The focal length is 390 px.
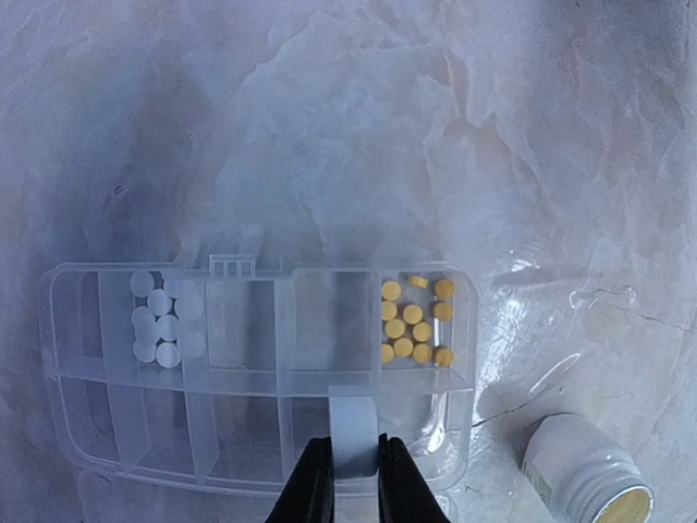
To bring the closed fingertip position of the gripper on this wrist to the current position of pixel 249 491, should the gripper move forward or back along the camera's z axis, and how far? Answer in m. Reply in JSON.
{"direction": "forward", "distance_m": 0.018}

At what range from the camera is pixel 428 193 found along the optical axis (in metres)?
0.112

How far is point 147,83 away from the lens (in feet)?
0.357

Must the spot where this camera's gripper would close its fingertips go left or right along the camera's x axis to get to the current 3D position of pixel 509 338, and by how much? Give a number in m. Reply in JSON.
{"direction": "right", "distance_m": 0.049}

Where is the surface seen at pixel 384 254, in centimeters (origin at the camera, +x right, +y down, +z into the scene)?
(1.0, -0.2, 11.2)

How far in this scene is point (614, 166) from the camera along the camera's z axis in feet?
0.370

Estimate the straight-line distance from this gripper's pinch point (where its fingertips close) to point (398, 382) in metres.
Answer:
0.026

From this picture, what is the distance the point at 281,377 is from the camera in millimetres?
111

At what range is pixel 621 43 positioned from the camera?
112mm

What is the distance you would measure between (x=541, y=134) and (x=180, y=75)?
0.398 ft

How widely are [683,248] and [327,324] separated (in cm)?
14.3

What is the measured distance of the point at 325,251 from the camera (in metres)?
0.111

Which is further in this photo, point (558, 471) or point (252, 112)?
point (252, 112)

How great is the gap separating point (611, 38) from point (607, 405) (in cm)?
14.4

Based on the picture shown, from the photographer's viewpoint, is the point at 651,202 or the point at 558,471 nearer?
the point at 558,471

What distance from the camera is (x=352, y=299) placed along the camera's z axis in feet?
0.365

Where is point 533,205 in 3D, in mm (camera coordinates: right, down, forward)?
(58, -18, 112)

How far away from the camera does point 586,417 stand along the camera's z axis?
0.372ft

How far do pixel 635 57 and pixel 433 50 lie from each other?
0.092 metres

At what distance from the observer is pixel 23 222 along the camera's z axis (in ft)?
0.356

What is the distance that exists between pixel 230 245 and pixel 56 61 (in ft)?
0.365

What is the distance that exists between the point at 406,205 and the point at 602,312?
0.079 m

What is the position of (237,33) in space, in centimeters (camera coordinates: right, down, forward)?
(-3.7, -7.6, 10.9)

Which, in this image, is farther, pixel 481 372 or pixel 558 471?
pixel 481 372

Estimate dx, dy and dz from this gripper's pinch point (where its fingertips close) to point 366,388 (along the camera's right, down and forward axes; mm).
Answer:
(3, -17, 5)
